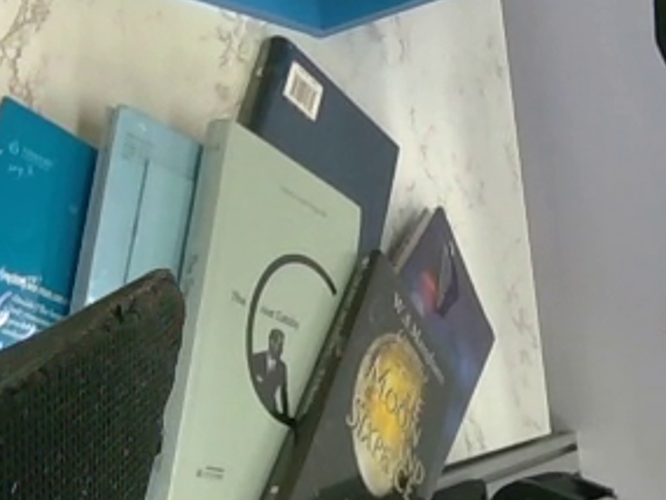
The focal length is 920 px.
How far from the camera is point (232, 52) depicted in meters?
0.646

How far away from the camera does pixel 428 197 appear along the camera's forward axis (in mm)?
817

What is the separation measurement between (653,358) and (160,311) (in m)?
0.851

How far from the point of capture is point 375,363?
2.036 feet

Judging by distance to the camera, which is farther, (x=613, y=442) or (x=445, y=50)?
(x=613, y=442)

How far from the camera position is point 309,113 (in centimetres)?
66.8

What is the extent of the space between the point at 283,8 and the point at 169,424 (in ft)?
1.083

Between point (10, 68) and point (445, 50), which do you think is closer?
point (10, 68)

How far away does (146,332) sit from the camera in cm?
13.7

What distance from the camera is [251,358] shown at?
542 mm

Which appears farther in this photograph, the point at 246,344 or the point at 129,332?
the point at 246,344

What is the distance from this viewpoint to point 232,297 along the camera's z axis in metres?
0.532

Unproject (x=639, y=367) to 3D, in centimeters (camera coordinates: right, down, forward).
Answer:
(31.3, 12.2, 92.1)

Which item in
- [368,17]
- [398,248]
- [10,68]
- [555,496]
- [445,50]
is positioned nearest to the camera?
[10,68]

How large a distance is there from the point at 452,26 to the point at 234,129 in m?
0.421

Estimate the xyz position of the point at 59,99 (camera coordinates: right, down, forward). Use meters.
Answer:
(-0.152, -0.086, 0.533)

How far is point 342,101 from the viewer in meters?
0.703

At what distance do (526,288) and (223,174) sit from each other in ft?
1.620

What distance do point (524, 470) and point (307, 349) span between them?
1.252 feet

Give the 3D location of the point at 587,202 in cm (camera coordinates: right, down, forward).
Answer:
(27.2, -5.0, 95.5)

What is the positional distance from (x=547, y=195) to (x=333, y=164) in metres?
0.382

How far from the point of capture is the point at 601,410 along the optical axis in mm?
947

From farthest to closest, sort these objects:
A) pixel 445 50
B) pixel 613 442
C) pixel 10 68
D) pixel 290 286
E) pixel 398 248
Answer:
pixel 613 442, pixel 445 50, pixel 398 248, pixel 290 286, pixel 10 68
